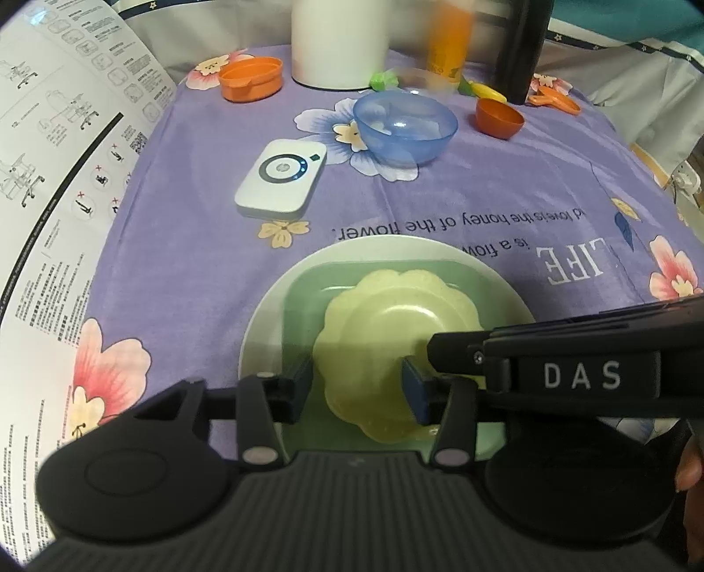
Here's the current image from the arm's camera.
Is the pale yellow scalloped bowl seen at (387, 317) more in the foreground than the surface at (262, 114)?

Yes.

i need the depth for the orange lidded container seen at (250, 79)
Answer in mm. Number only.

339

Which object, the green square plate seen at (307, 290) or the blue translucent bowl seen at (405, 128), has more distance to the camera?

blue translucent bowl

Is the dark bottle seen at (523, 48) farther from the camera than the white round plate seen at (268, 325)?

Yes.

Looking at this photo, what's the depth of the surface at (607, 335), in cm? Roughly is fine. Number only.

6

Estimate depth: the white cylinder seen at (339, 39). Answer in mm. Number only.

339

